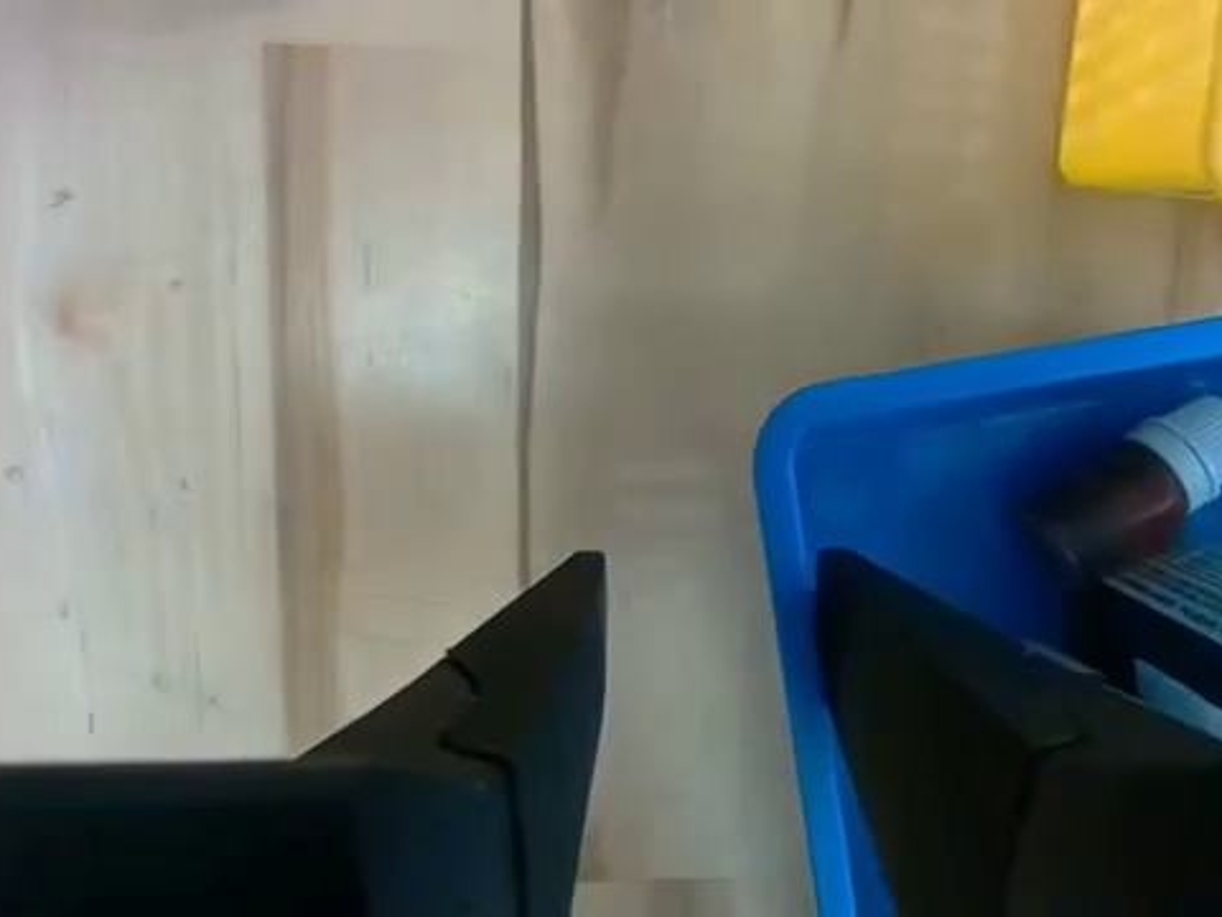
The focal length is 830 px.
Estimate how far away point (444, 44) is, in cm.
14.0
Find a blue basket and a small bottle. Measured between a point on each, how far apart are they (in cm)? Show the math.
Blue basket: pixel (905, 454), depth: about 15.1 cm
Small bottle: pixel (1108, 520), depth: about 13.9 cm
Gap across the image: about 3.3 cm
Depth gap = 15.1 - 13.9 = 1.2 cm
Total distance = sqrt(gap across the image^2 + depth gap^2) = sqrt(3.3^2 + 1.2^2) = 3.5 cm
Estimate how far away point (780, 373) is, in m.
0.152
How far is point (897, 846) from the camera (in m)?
0.082
